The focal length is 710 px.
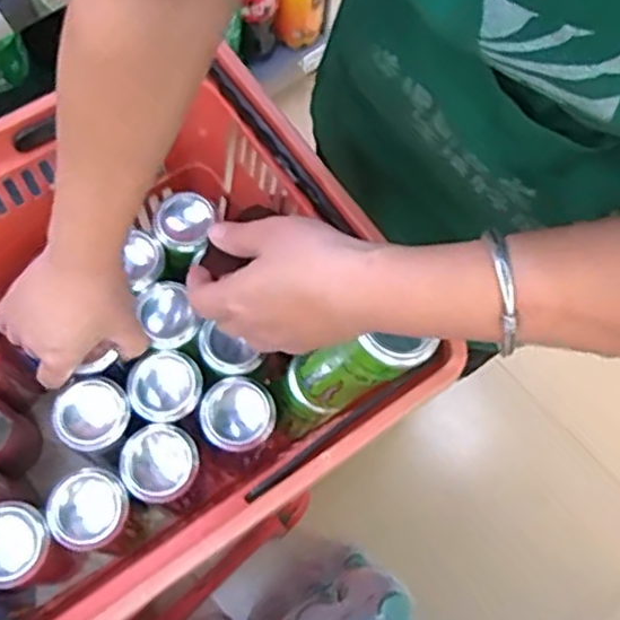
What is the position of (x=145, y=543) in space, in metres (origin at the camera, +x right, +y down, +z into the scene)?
(-0.147, 0.208, 0.635)

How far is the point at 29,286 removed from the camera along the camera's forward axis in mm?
492

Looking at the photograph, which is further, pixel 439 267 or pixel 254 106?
pixel 254 106

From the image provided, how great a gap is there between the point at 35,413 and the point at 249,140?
33.6 centimetres

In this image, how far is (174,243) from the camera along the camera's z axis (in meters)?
0.60

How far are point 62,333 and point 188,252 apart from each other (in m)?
0.15

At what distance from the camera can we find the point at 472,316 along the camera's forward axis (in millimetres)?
327

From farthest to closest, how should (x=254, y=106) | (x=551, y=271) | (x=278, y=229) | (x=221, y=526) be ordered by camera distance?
1. (x=254, y=106)
2. (x=221, y=526)
3. (x=278, y=229)
4. (x=551, y=271)

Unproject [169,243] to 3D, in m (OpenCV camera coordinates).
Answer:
(-0.119, -0.057, 0.597)

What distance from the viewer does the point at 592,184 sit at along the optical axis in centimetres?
37.0

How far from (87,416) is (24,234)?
170 millimetres

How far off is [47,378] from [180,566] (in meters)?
0.19

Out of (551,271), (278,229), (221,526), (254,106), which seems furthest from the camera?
(254,106)

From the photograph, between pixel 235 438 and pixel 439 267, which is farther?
pixel 235 438

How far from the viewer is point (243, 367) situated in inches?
22.07

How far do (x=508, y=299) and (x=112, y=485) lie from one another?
1.040 feet

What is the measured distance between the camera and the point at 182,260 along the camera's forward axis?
60.4cm

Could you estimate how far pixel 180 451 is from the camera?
519 millimetres

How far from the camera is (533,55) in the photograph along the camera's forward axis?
0.686 ft

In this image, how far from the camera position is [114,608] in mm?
394

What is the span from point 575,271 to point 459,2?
0.455ft

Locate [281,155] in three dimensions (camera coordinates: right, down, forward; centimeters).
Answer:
(-2.0, -11.1, 50.4)
